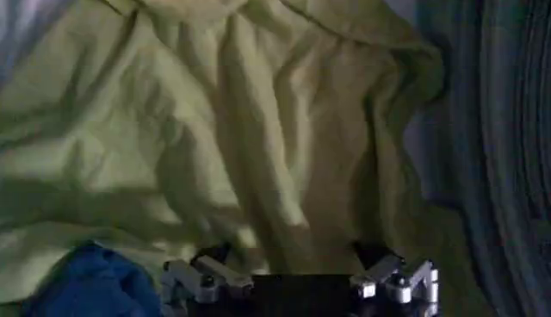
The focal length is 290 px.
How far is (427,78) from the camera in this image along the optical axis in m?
0.236

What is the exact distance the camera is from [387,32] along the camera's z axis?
22.7 cm

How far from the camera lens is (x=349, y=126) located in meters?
0.226

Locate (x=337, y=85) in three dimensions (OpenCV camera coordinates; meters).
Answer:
(0.049, -0.061, 0.228)

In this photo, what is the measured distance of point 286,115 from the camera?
0.712ft

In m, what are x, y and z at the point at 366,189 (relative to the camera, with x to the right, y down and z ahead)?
(0.071, 0.022, 0.224)

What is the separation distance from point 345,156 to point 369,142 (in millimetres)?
22

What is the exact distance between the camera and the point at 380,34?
226mm

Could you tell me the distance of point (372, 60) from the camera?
0.230 meters

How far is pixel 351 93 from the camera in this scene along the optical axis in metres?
0.228

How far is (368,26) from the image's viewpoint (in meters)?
0.225
